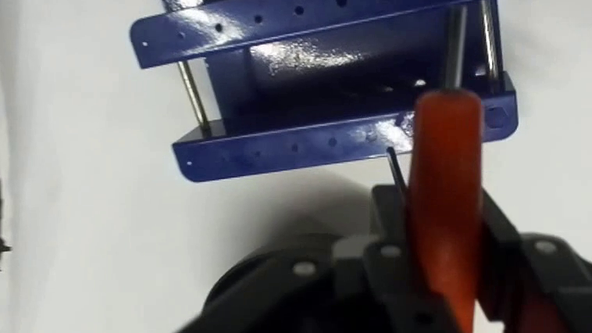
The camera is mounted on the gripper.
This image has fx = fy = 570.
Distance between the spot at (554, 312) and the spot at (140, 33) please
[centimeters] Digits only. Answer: 25.5
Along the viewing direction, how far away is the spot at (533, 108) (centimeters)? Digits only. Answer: 31.6
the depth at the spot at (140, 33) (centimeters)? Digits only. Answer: 30.0
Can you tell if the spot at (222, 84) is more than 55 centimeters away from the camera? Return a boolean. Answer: False
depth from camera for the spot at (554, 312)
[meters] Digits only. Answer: 0.095
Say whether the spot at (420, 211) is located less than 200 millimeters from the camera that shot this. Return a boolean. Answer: True
